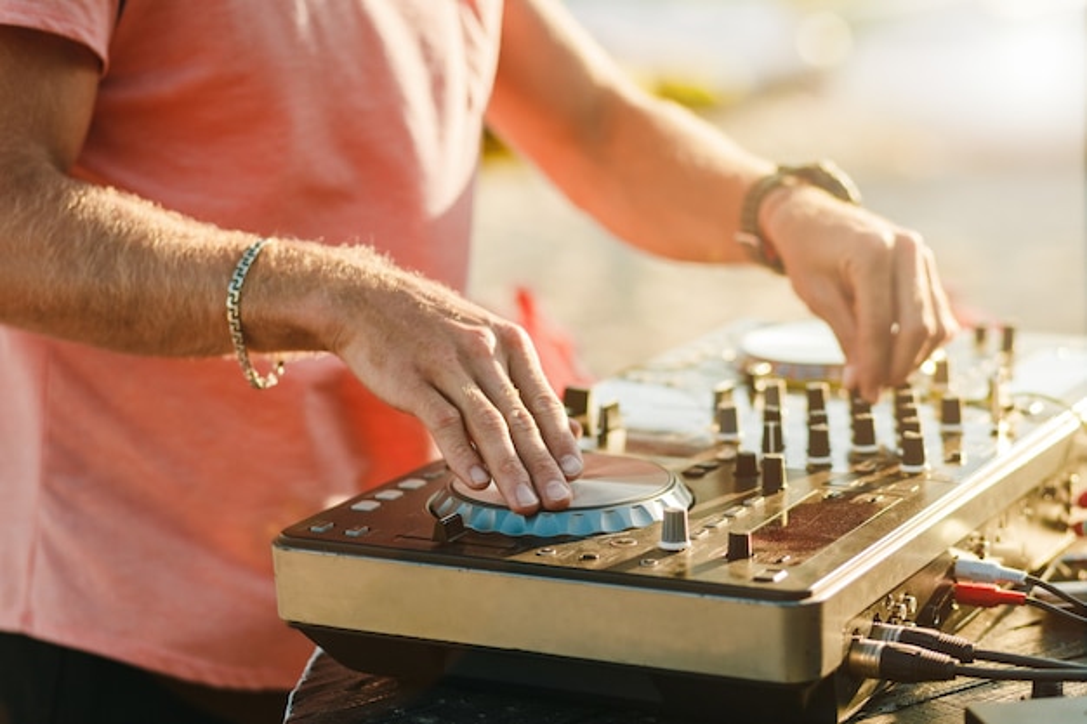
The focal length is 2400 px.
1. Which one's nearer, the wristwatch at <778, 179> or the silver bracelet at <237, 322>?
The silver bracelet is nearer.
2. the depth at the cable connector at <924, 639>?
Around 1.13 metres.
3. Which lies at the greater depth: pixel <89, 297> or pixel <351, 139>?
Pixel <351, 139> is the farther one.
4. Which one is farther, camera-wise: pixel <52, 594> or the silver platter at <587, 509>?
Pixel <52, 594> is more distant.
